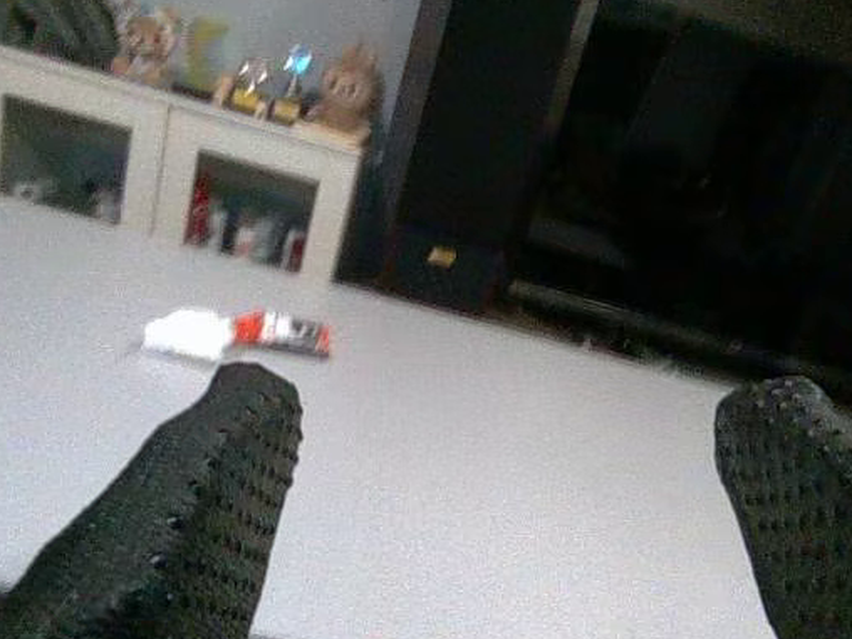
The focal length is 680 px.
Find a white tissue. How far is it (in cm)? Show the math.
Pixel: (192, 334)
Opposite edges: (184, 356), (193, 308)
Apparent size = √((193 - 184)² + (356 - 308)²) = 49 px
Physical size ≈ 4.2 cm
Depth = focal length · physical size / apparent size = 680 · 4.2 / 49 = 58.3 cm
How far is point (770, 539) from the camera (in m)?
0.09
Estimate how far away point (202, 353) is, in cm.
55.2
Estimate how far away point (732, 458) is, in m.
0.10
